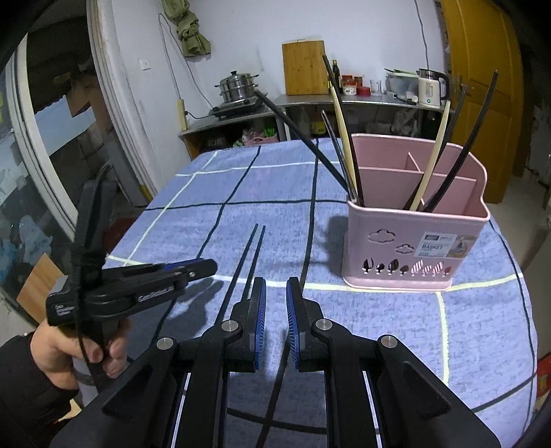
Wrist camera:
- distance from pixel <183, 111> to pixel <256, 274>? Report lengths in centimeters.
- 141.0 cm
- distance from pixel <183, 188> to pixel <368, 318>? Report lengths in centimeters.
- 49.0 cm
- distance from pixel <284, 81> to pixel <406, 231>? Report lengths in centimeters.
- 158.4 cm
